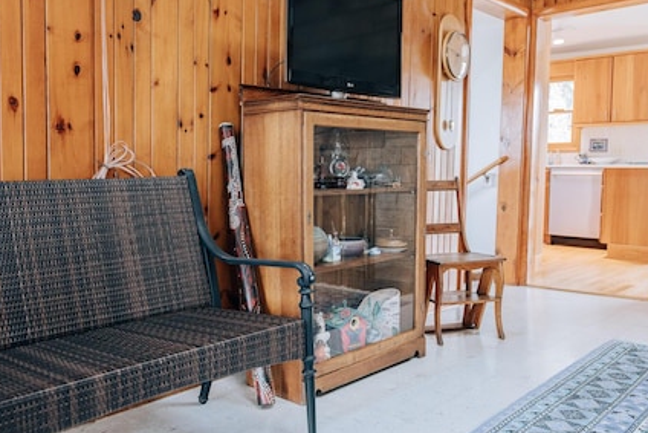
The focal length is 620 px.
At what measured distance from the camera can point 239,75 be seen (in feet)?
9.03

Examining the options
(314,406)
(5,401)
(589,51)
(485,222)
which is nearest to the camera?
(5,401)

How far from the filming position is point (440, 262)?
333 cm

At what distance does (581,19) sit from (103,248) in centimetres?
611

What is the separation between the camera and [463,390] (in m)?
2.65

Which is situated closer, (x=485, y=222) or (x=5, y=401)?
(x=5, y=401)

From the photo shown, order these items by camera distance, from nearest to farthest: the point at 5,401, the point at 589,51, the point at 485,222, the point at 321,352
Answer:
the point at 5,401
the point at 321,352
the point at 485,222
the point at 589,51

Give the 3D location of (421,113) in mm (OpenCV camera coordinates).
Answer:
(458, -490, 2993)

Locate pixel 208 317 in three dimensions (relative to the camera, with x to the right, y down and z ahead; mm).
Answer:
(-399, 347, 2097)

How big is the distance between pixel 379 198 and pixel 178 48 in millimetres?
1159

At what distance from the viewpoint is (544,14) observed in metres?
5.01

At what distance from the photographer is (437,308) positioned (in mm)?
3379

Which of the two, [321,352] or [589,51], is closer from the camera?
[321,352]

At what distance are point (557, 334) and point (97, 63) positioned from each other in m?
2.83

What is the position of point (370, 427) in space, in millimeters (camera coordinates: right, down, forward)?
(164, 760, 2252)

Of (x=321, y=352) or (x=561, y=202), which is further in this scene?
(x=561, y=202)

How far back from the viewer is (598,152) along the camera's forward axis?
8.23 meters

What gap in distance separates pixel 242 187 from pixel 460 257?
147 cm

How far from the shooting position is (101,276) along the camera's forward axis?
200 centimetres

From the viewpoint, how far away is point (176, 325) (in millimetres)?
1986

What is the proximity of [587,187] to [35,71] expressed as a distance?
6.64 metres

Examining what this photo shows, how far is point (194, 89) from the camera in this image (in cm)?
256

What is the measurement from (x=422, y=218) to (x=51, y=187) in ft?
5.87
